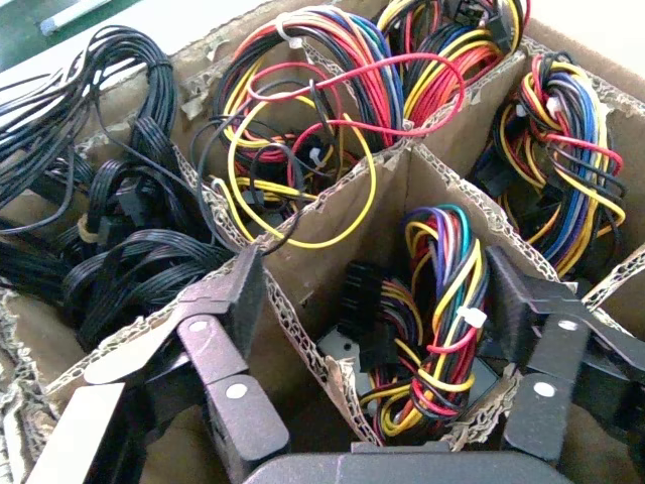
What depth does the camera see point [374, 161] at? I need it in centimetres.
Somewhere near 18.0 centimetres.
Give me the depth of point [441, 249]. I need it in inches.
The camera is 6.1 inches from point [441, 249].
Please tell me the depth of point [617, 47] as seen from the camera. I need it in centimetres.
Point [617, 47] sits about 18.4 centimetres away.
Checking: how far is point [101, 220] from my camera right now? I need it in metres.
Looks like 0.186 metres.
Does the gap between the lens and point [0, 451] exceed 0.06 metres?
Yes.
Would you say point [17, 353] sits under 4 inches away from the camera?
No.
